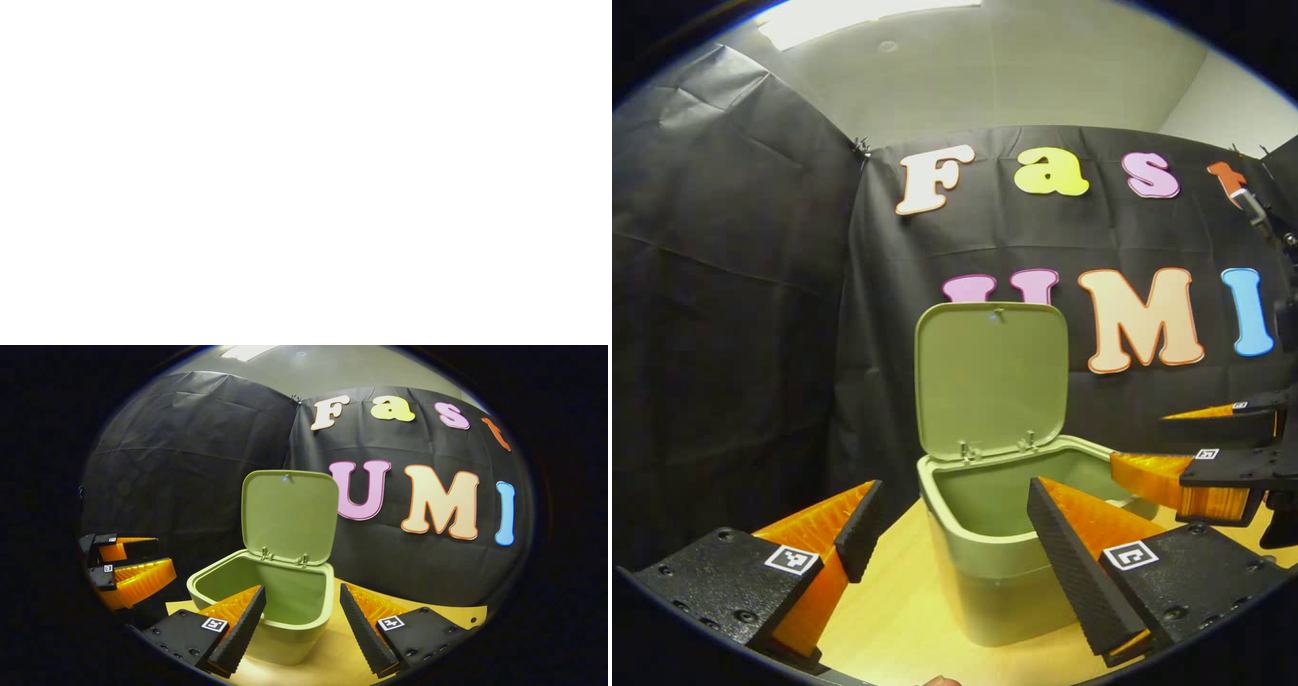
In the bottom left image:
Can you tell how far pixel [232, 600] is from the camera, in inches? roughly 4.3 inches
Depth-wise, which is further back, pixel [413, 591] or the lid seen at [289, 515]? pixel [413, 591]
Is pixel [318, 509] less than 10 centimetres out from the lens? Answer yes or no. no
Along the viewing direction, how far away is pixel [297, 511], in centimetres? roughly 29.0 centimetres
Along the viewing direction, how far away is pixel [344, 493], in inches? roughly 26.9 inches
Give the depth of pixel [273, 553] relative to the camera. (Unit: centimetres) roughly 33.3 centimetres
